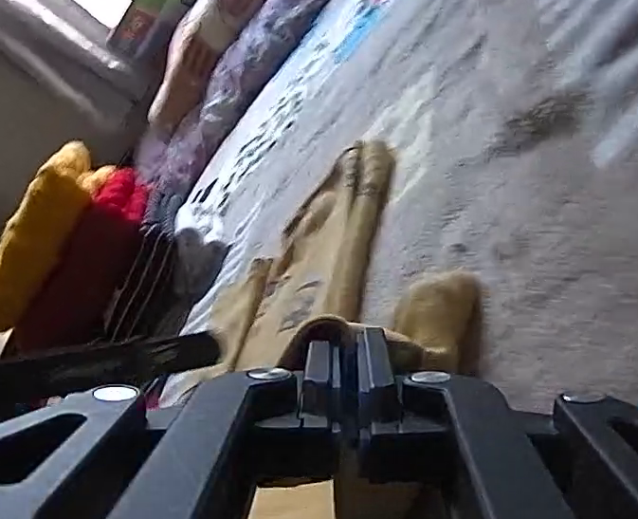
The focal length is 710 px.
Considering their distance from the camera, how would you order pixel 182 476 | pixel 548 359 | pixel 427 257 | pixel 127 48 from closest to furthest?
pixel 182 476, pixel 548 359, pixel 427 257, pixel 127 48

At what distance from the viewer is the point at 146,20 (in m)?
1.782

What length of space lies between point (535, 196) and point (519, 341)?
0.167 feet

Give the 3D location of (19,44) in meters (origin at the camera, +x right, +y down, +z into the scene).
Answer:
(-0.840, -0.579, 1.783)

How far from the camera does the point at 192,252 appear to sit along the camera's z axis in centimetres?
63.7

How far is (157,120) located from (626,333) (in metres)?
1.563

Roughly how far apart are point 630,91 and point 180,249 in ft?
1.655

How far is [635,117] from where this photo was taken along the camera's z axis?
0.170 metres

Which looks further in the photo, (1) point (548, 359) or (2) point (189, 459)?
(1) point (548, 359)

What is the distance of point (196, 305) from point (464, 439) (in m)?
0.502

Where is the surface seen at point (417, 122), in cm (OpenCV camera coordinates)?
(4.9, -6.8, 34.8)

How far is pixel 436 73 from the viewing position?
1.193ft

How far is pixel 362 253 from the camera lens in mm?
300

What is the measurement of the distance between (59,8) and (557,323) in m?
1.975

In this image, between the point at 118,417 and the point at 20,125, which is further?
the point at 20,125

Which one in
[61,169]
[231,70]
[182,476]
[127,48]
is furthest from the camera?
[127,48]

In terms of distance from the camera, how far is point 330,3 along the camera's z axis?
3.856 ft

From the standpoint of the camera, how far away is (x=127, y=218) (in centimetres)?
62.5

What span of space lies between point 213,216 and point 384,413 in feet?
2.180

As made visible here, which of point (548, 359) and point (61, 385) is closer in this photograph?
point (548, 359)

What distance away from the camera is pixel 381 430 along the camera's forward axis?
0.297 feet

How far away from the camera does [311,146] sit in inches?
21.04

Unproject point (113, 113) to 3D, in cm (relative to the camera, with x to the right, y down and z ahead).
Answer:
(-57.6, -39.8, 188.8)
